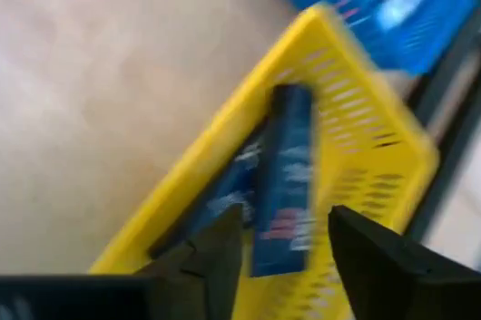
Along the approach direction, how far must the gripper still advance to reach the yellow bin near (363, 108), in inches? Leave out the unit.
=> 2.8
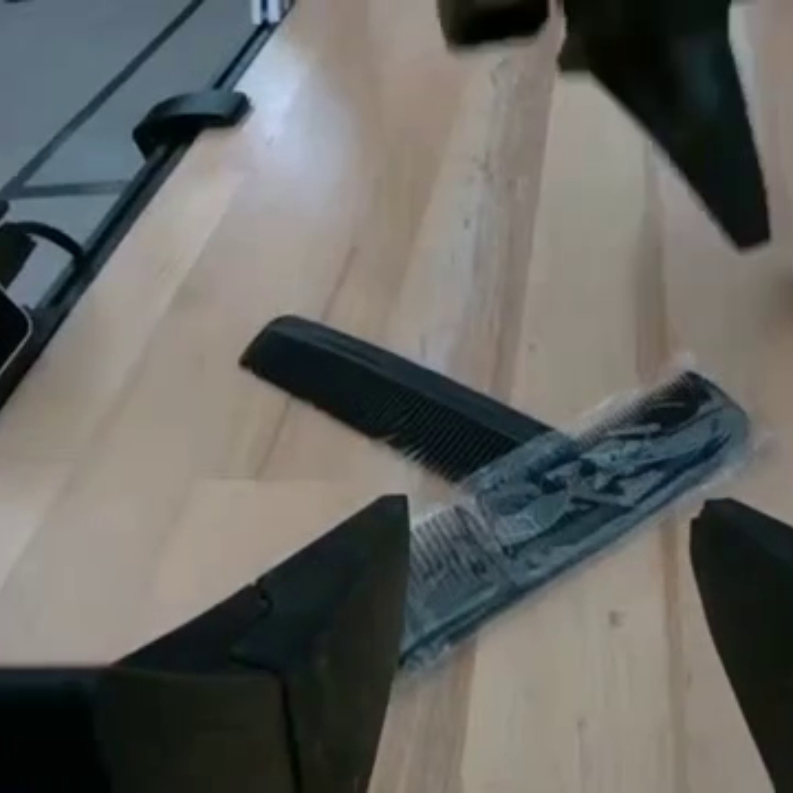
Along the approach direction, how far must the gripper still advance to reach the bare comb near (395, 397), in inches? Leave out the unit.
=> 4.5
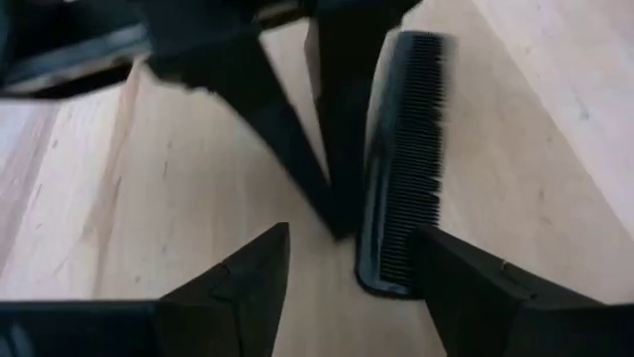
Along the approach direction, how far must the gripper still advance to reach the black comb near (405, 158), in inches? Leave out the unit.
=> 0.7
